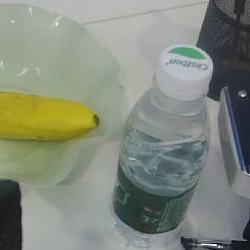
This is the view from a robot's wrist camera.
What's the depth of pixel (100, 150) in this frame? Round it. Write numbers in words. Forty-five centimetres
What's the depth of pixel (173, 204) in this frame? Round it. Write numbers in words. Thirty-four centimetres
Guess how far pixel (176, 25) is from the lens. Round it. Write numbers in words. Fifty-eight centimetres
